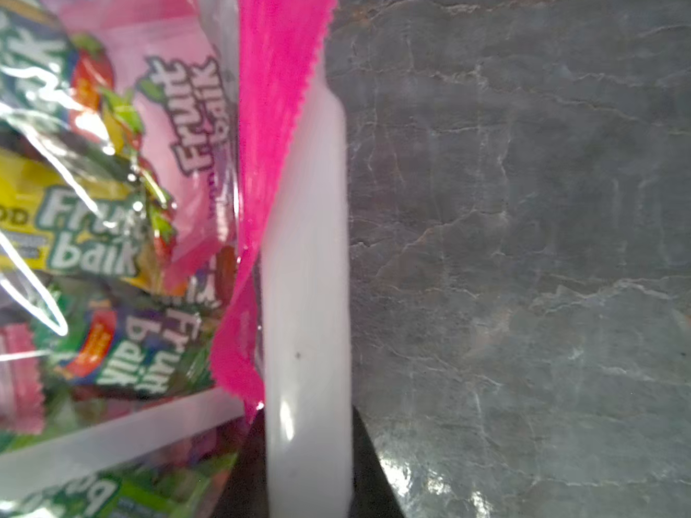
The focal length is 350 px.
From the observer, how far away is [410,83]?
0.154 m

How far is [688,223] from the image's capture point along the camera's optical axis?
0.481 feet

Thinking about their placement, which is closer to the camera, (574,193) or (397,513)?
(397,513)

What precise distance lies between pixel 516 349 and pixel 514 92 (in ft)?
0.325

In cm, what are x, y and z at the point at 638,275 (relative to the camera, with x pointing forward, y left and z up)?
(15.1, -11.0, -0.5)

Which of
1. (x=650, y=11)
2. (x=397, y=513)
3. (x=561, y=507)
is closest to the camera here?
(x=397, y=513)

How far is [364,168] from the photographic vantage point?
0.161m

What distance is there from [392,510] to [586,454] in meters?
0.131

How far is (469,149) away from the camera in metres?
0.154

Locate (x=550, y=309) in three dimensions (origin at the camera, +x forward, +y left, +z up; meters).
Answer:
(0.156, -0.081, -0.018)

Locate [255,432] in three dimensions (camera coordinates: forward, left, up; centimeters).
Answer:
(8.2, 2.1, -3.7)

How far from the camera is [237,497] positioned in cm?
6.6

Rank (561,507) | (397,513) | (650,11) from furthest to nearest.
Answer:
1. (561,507)
2. (650,11)
3. (397,513)

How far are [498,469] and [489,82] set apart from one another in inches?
5.97

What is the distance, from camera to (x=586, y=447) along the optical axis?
0.159 m

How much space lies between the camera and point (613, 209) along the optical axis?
0.490ft

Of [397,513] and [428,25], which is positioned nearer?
[397,513]

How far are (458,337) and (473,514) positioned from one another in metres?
0.072

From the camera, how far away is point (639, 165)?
14.7cm

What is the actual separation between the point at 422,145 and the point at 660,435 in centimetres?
13.8

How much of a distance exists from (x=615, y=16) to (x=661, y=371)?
127mm

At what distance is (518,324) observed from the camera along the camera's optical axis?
158mm

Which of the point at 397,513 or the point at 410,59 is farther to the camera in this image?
the point at 410,59
